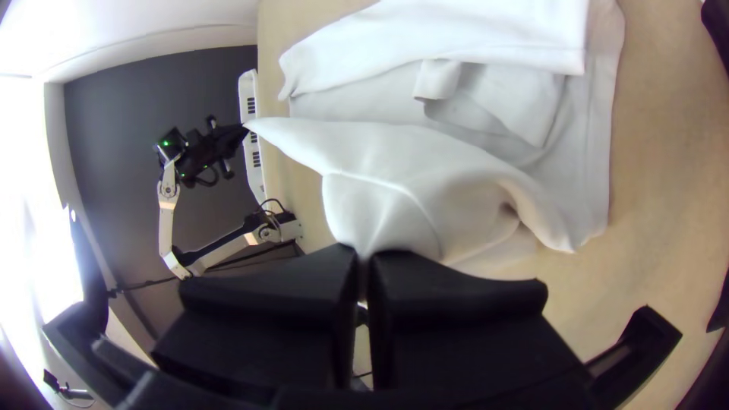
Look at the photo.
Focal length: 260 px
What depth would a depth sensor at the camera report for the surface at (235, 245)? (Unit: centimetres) I'd estimate 59.3 cm.
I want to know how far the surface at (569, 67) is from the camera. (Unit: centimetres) Looks like 12.4 cm.
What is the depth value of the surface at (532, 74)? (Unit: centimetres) It's 16.0 cm away.
